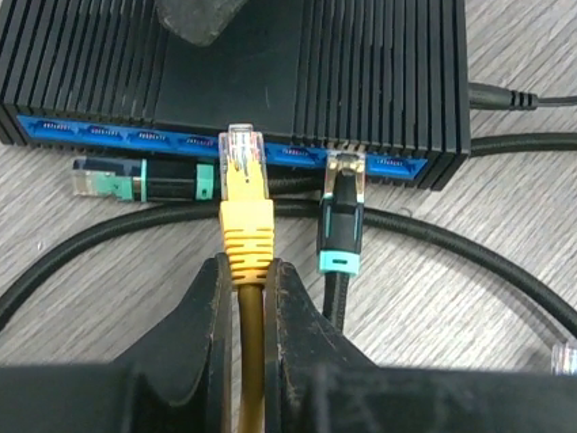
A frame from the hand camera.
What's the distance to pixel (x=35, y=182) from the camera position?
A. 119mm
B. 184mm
B
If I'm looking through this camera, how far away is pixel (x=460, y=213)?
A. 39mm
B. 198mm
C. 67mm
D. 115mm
B
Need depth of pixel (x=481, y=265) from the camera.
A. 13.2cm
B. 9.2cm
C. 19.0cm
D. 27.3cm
C
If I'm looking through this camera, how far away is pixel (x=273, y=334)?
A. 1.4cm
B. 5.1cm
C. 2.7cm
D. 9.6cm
D
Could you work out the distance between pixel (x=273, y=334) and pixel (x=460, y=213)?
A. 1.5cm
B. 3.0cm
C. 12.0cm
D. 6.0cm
C
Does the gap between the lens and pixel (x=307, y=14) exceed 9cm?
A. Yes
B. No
A
